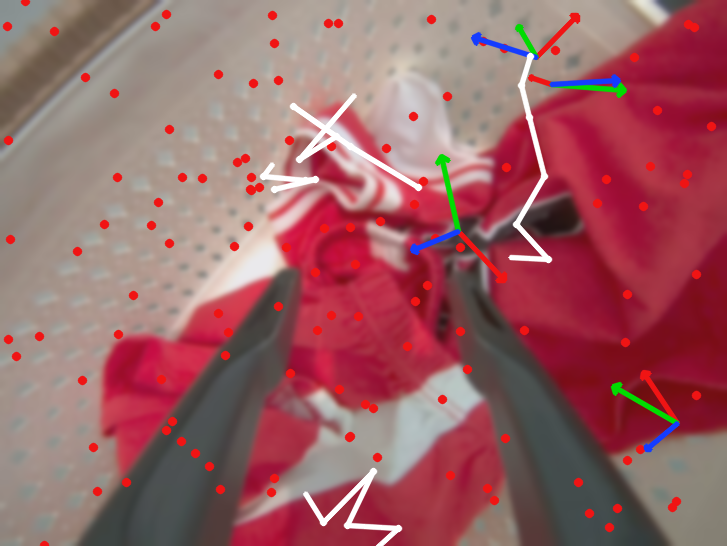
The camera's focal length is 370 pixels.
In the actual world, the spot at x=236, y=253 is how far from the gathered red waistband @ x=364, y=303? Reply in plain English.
That's roughly 9.1 cm.

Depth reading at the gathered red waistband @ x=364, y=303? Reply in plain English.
14.4 cm from the camera.

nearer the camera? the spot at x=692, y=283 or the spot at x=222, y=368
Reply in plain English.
The spot at x=222, y=368 is the nearer one.

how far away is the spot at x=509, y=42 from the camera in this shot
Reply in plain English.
It's roughly 15.0 cm from the lens.

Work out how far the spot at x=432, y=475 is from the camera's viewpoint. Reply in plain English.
Approximately 14.3 cm.

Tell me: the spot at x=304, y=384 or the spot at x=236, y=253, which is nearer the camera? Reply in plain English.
The spot at x=304, y=384.

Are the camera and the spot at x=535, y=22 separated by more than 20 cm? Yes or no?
no

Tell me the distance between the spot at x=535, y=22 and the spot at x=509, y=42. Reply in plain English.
About 1.4 cm apart.

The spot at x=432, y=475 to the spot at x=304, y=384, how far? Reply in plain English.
The distance is about 6.0 cm.

